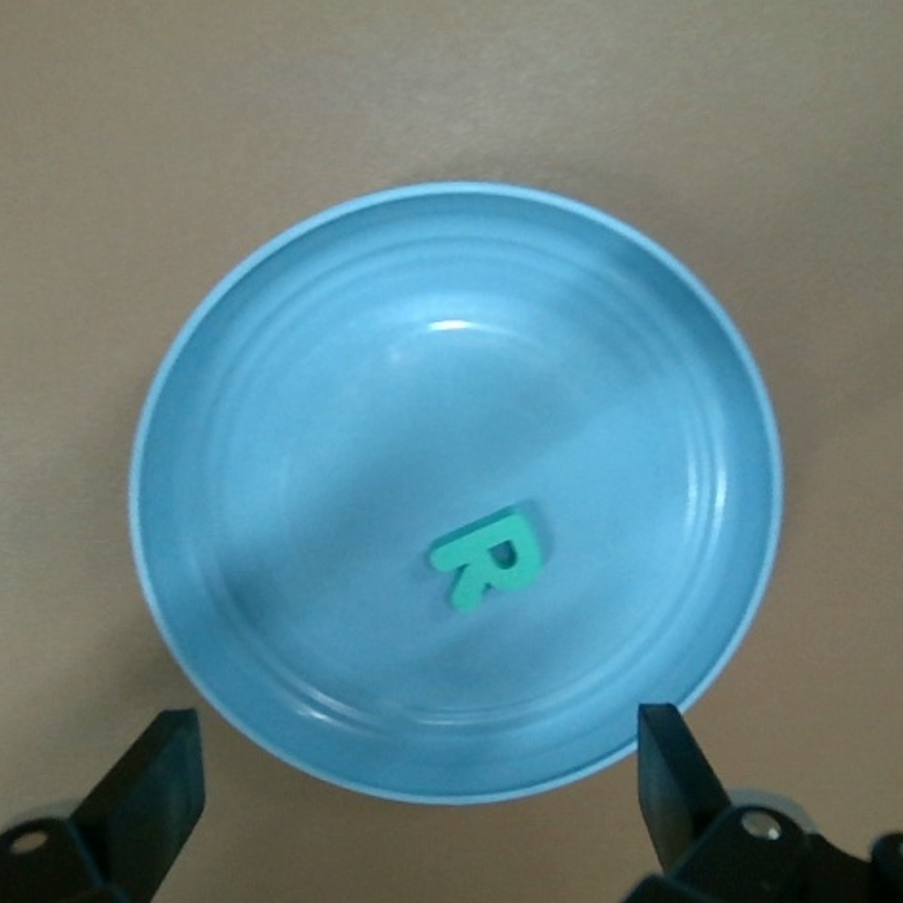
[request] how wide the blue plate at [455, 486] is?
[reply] It measures about 195 millimetres.
